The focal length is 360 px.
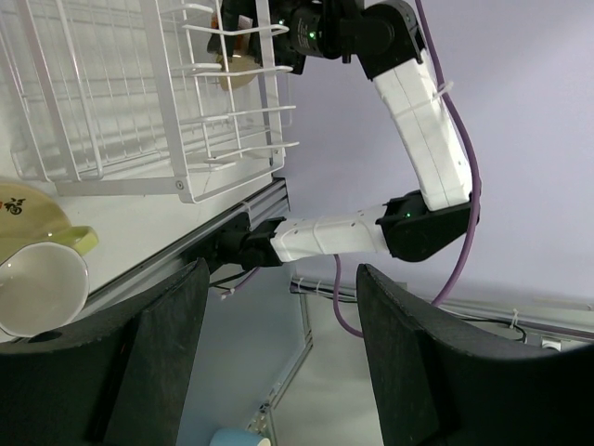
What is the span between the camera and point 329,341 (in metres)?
1.179

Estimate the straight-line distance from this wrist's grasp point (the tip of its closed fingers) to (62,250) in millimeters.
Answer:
273

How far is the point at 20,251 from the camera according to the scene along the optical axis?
0.297 meters

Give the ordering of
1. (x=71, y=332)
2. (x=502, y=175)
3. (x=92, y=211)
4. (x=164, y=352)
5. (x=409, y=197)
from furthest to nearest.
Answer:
1. (x=502, y=175)
2. (x=409, y=197)
3. (x=92, y=211)
4. (x=164, y=352)
5. (x=71, y=332)

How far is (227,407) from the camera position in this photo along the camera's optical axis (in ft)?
2.559

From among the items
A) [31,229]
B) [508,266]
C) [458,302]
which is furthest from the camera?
[458,302]

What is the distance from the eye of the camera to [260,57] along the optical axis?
461 mm

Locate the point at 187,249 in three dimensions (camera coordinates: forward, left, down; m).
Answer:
(0.630, 0.187, 0.042)

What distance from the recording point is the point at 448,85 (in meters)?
0.406

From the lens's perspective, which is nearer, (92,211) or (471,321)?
(92,211)

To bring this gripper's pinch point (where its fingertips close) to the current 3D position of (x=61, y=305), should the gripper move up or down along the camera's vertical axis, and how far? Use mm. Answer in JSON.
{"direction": "down", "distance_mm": 59}

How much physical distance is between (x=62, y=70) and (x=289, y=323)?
2.623 ft

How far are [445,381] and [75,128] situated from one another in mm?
505

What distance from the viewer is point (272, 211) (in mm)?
894

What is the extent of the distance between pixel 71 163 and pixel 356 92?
59.2 cm

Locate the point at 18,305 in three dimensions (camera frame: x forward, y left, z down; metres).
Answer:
(0.347, 0.268, 0.077)

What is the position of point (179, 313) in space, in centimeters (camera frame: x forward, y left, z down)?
(11.4, 3.6, 2.8)

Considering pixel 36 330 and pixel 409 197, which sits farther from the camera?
pixel 409 197

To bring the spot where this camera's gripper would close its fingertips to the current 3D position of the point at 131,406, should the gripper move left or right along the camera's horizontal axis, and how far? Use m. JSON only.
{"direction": "left", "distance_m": 0.032}

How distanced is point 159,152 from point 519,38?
63.7cm

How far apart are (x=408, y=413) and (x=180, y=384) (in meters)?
0.072

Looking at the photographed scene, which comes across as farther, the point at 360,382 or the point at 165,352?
the point at 360,382

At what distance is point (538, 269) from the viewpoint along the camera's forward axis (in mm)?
769

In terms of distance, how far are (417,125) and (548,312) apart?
0.621 metres

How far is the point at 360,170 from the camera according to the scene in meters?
0.841

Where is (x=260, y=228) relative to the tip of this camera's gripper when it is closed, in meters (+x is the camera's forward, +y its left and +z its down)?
(0.499, 0.057, -0.013)

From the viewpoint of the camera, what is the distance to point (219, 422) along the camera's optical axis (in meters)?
0.756
